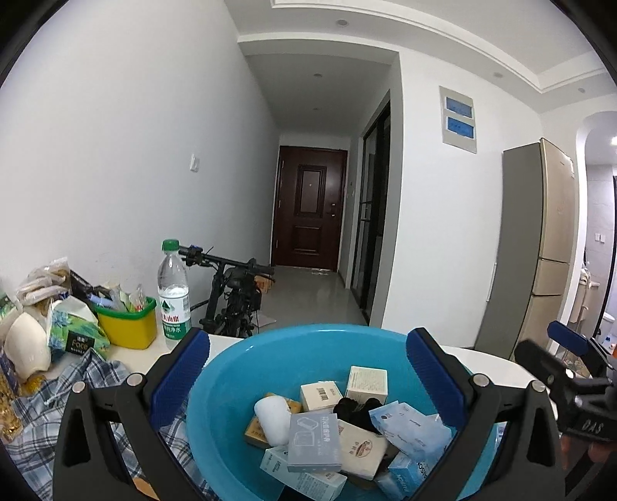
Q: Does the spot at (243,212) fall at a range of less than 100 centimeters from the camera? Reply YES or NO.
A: NO
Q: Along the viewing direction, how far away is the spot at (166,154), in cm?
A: 94 centimeters
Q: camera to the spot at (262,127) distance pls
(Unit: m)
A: 2.63 meters
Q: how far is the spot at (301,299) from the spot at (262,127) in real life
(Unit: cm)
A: 218 centimeters
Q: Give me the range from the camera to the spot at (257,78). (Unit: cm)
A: 197 centimeters
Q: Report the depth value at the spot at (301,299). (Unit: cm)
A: 266 centimeters
